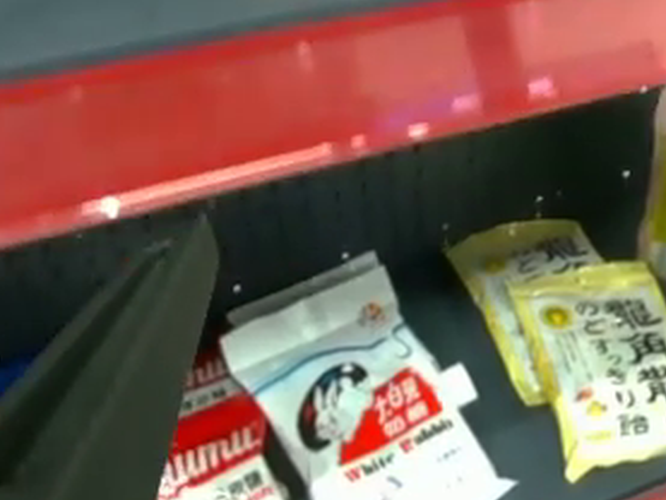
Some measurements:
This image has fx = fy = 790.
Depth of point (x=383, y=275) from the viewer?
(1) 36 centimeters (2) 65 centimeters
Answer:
2
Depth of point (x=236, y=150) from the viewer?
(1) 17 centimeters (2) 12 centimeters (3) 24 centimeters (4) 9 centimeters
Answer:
3
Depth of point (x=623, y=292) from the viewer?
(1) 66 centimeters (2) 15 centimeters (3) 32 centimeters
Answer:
1
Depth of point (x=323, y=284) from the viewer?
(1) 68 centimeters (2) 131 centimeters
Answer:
1
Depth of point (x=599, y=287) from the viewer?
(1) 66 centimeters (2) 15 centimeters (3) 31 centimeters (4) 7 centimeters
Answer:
1
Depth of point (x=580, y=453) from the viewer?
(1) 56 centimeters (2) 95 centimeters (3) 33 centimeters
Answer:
1
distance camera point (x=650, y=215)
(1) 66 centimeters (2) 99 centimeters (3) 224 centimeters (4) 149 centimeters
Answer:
1
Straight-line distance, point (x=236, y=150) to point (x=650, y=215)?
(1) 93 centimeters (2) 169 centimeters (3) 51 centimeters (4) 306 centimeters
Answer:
3
